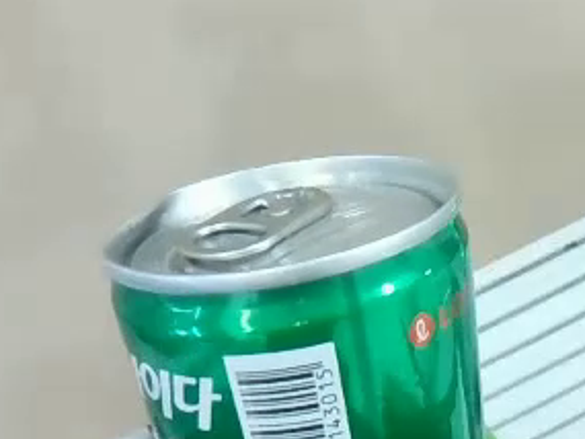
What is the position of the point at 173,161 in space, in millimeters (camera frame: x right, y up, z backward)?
(-62, 31, -387)

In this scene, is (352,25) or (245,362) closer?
(245,362)

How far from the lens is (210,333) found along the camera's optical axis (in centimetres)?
9.5

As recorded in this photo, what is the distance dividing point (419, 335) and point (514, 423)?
553 millimetres

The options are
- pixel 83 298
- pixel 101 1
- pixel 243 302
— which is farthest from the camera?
pixel 83 298

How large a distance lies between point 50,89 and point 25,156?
0.039 metres

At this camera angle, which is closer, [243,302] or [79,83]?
[243,302]

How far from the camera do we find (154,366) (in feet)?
0.334

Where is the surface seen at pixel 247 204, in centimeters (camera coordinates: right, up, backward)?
(-0.7, 0.2, -11.4)

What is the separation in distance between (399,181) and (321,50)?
0.916ft

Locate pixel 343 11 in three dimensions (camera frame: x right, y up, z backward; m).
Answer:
(0.026, 0.108, -0.377)

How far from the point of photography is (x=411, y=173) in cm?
11.5

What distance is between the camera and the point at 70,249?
0.393m

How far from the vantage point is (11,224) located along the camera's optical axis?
387 mm

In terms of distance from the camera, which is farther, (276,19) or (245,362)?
(276,19)

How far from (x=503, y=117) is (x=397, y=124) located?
6.1 cm

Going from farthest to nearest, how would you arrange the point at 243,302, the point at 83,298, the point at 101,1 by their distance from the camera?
the point at 83,298
the point at 101,1
the point at 243,302

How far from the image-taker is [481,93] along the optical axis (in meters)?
0.395

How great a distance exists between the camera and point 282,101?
1.265ft

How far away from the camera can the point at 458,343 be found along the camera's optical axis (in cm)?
10.3

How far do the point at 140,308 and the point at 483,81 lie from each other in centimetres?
33.0

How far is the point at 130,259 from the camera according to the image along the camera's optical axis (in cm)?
10.4

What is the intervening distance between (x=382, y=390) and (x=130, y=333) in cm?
3.7
